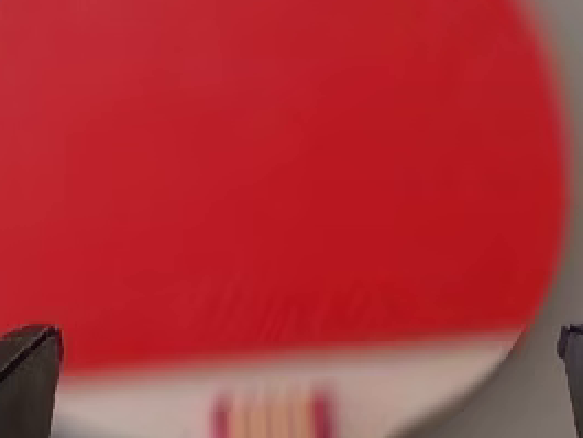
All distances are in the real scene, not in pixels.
From the spot at pixel (71, 161) to the spot at pixel (205, 152) it is 3 cm.
The estimated depth of the spot at pixel (540, 29) from the camera is 23 cm.
The depth of the spot at pixel (205, 152) is 20 cm.
A straight line from the spot at pixel (386, 148) to the spot at pixel (47, 247) would be 8 cm long.
As the crow flies, the spot at pixel (335, 320) to the spot at pixel (95, 137) is 7 cm.
